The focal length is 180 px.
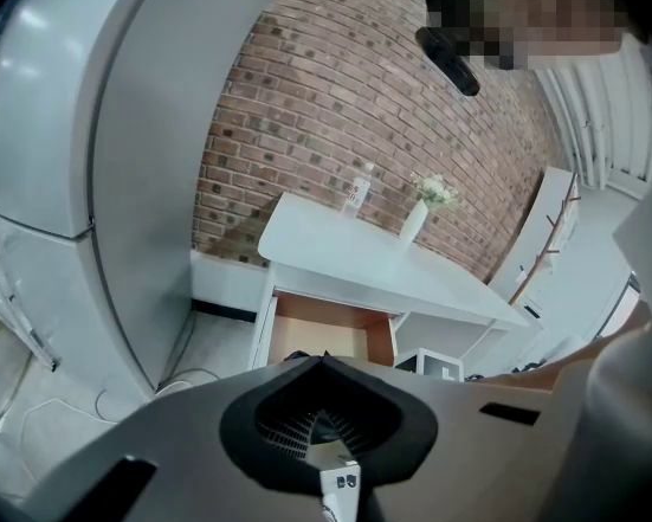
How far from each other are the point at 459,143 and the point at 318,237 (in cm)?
100.4

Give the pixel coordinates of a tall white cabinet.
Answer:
[57, 146]

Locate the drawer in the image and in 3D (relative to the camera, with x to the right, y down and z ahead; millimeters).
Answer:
(327, 330), at (4, 175, 429)

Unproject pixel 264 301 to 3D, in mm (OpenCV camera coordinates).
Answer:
(-111, 72, 308)

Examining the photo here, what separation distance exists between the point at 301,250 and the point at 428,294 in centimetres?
25.1

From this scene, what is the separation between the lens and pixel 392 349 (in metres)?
0.366

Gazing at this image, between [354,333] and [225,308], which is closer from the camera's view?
[354,333]

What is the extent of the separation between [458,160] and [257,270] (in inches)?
47.10

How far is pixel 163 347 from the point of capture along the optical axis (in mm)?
500

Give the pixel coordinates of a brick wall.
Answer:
[387,88]

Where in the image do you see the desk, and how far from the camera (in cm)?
(340, 252), 30.8 cm

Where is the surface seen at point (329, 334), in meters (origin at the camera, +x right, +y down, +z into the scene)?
(0.010, 0.183, 0.426)

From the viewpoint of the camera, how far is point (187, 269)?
0.688m

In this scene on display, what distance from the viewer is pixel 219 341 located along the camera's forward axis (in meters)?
0.758

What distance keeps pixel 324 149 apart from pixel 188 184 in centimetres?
52.6

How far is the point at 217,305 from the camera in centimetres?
84.8

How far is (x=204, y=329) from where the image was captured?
2.518ft

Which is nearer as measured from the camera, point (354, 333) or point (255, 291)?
point (354, 333)

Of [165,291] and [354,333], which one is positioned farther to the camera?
[165,291]

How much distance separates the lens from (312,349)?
384 millimetres

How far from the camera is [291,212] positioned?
427 mm
